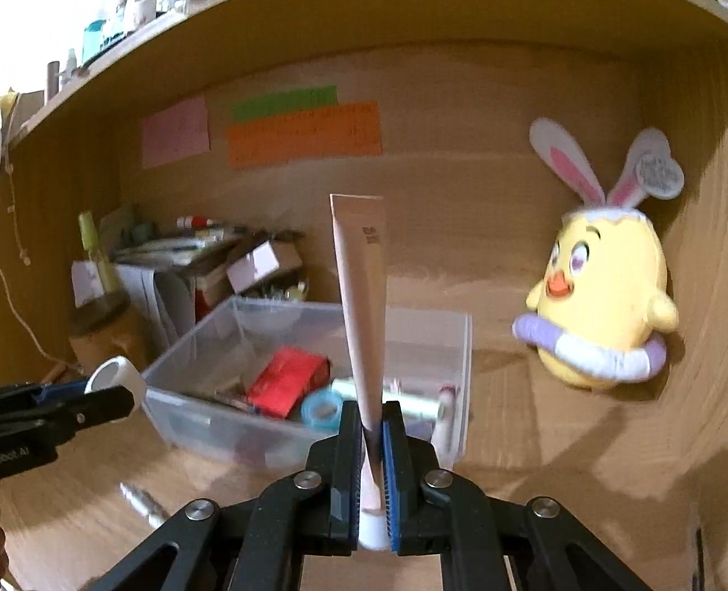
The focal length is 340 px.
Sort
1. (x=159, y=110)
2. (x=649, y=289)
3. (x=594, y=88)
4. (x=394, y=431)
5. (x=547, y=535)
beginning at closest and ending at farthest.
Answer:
(x=547, y=535) < (x=394, y=431) < (x=649, y=289) < (x=594, y=88) < (x=159, y=110)

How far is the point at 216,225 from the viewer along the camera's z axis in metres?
0.443

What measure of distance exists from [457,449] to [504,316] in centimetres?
29.0

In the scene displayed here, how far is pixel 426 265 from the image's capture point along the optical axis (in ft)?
1.387

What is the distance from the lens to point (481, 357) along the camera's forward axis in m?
0.360

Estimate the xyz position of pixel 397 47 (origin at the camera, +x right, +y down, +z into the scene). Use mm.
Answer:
(37, -285, 316)

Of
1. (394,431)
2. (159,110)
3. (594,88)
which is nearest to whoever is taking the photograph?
(394,431)

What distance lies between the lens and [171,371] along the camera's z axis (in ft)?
0.889

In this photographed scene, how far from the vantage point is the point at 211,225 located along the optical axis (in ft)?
1.455

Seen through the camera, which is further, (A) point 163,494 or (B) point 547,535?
(A) point 163,494

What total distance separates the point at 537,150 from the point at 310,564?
43.0 cm

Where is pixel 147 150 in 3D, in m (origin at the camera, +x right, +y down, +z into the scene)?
(-0.343, -0.242, 0.438)

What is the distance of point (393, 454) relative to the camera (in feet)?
0.275

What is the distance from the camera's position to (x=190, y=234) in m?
0.439

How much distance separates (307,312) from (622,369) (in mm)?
294

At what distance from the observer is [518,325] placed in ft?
1.035

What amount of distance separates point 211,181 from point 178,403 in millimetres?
340

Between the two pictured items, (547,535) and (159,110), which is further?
(159,110)

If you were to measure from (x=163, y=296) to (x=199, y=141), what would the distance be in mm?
234

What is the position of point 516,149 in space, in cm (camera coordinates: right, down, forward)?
(16.9, -16.8, 33.4)

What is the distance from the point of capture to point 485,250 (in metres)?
0.395

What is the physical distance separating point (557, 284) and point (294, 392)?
0.263 meters

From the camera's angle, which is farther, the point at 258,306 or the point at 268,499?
the point at 258,306
